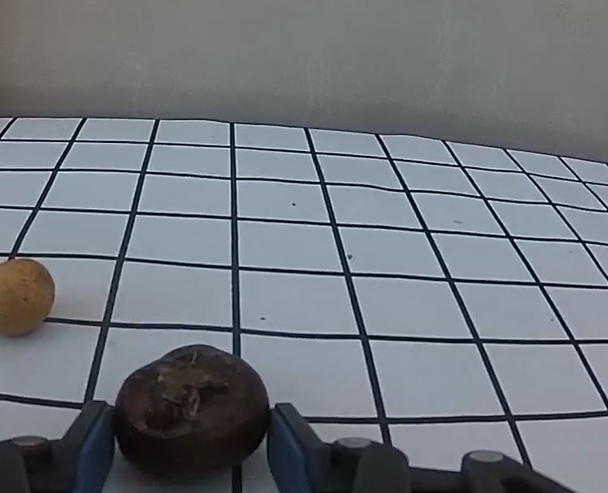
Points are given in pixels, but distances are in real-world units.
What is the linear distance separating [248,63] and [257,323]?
0.223 m

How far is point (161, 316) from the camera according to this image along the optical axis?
219 mm

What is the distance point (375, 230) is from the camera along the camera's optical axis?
0.957 ft

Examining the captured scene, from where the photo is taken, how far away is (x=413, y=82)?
40.7 cm

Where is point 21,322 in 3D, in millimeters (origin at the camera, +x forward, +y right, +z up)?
(189, -95, -25)

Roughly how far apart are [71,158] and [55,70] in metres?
0.097

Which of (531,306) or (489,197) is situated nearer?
(531,306)

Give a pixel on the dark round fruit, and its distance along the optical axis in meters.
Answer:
(191,413), 0.133 meters

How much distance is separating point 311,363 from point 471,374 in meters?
0.060

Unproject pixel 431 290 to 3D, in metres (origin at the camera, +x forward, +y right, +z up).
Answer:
(0.257, 0.055, -0.018)

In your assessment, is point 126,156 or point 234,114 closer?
point 126,156

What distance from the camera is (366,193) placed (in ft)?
1.061

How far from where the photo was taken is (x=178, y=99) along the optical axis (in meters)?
0.396

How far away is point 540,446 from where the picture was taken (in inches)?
7.45

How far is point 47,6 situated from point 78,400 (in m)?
0.285

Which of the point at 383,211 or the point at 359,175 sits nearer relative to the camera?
the point at 383,211

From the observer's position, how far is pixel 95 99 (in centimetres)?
38.8

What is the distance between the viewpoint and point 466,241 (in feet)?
0.976
